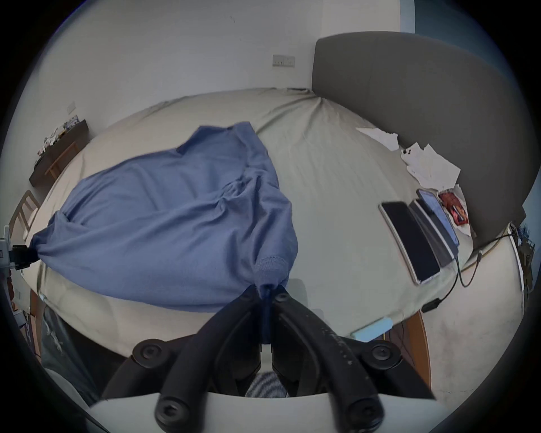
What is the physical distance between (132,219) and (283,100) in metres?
0.832

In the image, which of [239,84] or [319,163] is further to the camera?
[239,84]

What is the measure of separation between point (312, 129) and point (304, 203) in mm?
316

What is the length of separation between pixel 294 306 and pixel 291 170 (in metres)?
0.255

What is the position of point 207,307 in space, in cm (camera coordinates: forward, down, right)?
(13.4, 8.9, -6.2)

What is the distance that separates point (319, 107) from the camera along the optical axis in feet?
2.045

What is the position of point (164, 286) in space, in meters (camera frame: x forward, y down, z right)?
(0.133, 0.073, -0.111)

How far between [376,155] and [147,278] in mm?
542

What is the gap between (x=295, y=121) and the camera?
0.463 m

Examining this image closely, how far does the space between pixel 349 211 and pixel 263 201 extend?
13.8 cm

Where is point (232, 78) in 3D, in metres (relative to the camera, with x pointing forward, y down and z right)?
(0.920, -1.083, -0.300)

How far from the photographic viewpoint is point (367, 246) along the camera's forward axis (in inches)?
7.77

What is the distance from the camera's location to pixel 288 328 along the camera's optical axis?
63mm

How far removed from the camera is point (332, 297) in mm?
157

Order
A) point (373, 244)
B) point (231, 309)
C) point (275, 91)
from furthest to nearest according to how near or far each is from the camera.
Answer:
1. point (275, 91)
2. point (373, 244)
3. point (231, 309)

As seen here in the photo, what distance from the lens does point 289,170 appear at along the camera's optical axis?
291 millimetres

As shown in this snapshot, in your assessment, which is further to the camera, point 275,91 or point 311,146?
point 275,91

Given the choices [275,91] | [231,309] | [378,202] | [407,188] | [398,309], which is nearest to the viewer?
[231,309]

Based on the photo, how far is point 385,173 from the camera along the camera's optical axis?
311 millimetres

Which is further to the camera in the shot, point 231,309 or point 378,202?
point 378,202

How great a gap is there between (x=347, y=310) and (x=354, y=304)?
0.012 m

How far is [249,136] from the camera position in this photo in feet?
1.107

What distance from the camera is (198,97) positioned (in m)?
0.845
